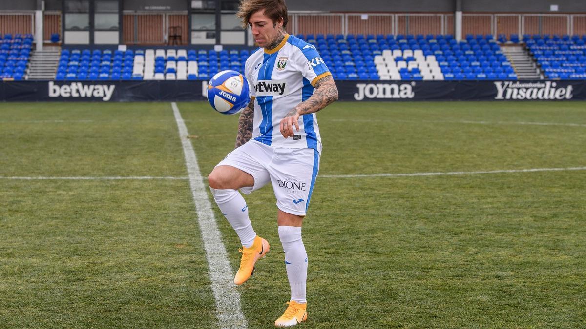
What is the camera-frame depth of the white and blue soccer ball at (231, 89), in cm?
458.6
